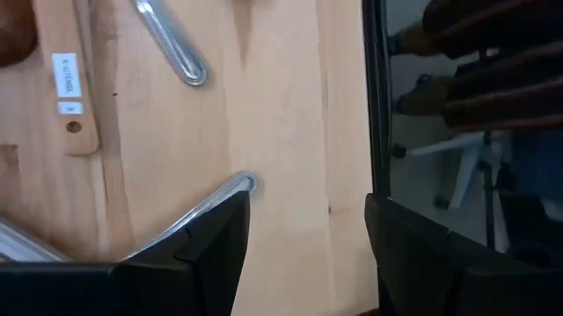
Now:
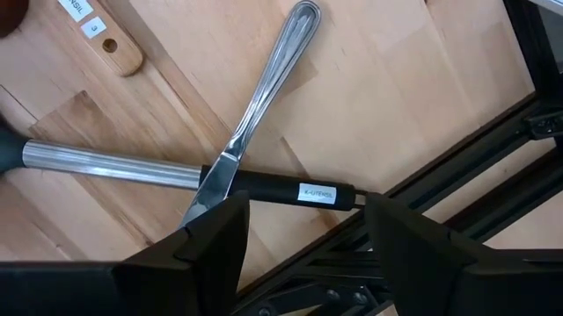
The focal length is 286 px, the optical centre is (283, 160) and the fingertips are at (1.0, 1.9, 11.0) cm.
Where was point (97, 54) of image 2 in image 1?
[56, 127]
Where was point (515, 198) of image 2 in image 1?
out of view
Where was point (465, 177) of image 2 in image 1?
out of view
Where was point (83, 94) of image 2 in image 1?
[12, 147]
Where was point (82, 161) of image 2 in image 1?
out of view
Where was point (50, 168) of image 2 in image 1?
out of view
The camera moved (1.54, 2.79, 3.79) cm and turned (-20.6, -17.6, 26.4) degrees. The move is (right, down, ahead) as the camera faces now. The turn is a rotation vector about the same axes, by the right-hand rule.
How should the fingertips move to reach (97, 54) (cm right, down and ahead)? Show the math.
Same point in image 1: (56, 127)
Lens distortion: small
Without the rotation = (56, 127) rotated by (20.6, 17.6, -26.4) degrees = (152, 110)
Shift in y = 110 - 54 = 56 px
Pixels from centre = 110 - 160 = -50 px
Depth = (focal length * move down - pixels from centre * move ahead) / shift = (286 * 2.79 - (-50) * 3.79) / 56 = (797.94 - (-189.5)) / 56 = 987.44 / 56 = 17.6 cm
Right of the camera: about -11.6 cm
Down from the camera: about -6.6 cm
From the fingertips = (right, down, depth) - fingertips = (-11.6, -6.6, 17.6) - (1.0, 1.9, 11.0) = (-12.6, -8.5, 6.6) cm
If I closed now, would that point be between the fingertips? no
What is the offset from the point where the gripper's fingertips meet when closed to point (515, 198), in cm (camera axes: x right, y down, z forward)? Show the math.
Same point in image 1: out of view, so can't triangulate
Depth: about 21.3 cm
Right of the camera: about 17.6 cm
Down from the camera: about 2.9 cm
From the fingertips = (right, down, depth) - fingertips = (17.6, 2.9, 21.3) - (1.0, 1.9, 11.0) = (16.6, 1.0, 10.3) cm
If I closed now, would that point be between the fingertips? no
